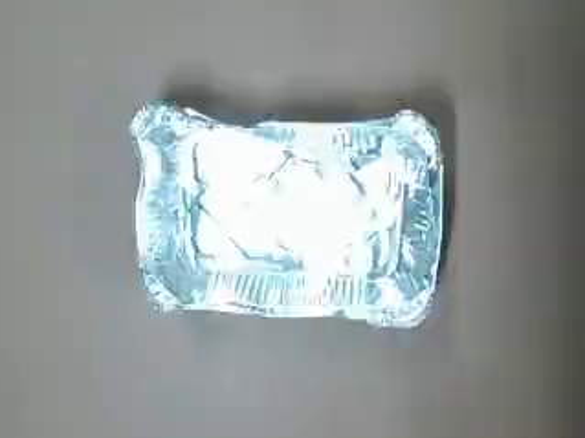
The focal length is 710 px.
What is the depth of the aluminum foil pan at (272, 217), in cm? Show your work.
Actual size ≈ 22.6 cm
Edges: (136, 208), (443, 220)
Apparent size = √((443 - 136)² + (220 - 208)²) = 307 px
Depth = focal length × actual size / apparent size = 710 × 22.6 / 307 = 52.3 cm
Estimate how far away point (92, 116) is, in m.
0.553
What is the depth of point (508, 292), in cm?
56.5
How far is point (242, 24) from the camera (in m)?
0.525
